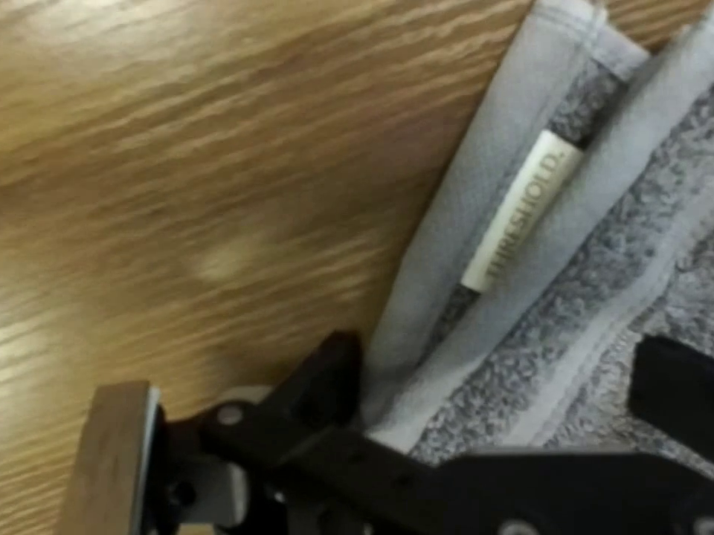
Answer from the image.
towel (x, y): (589, 260)
